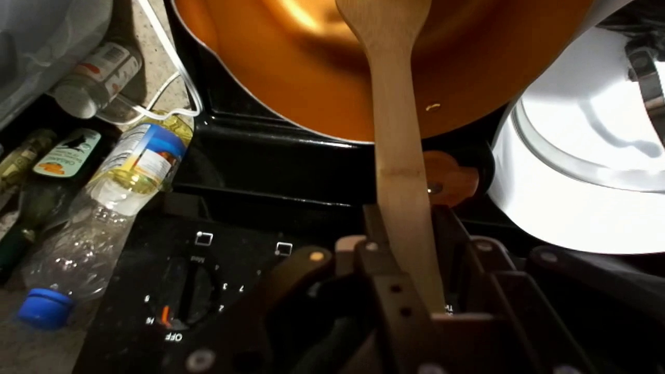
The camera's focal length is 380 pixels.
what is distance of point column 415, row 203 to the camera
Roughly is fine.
16 cm
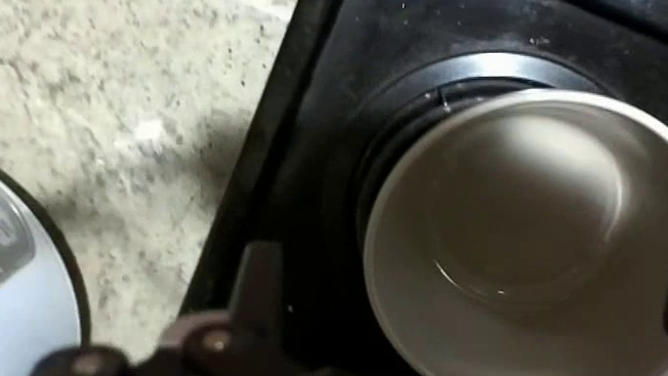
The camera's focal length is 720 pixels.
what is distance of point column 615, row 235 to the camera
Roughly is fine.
37 cm
